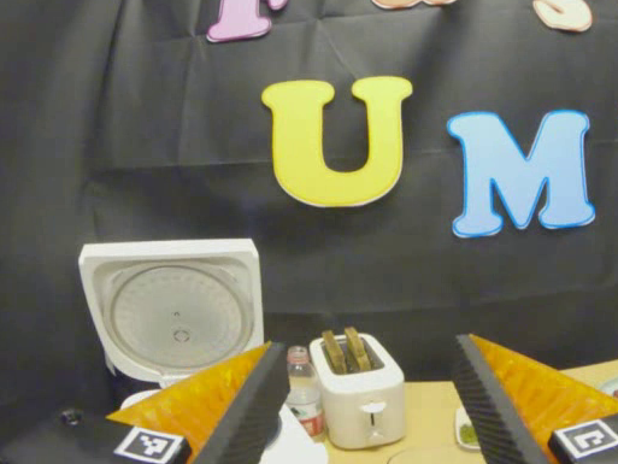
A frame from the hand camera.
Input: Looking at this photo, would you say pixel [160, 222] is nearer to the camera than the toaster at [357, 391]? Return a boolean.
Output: False
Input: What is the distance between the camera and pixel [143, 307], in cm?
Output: 53.3
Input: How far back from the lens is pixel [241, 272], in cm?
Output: 55.2
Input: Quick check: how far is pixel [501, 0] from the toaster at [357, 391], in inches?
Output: 41.5
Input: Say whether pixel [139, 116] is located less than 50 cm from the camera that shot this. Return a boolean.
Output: False
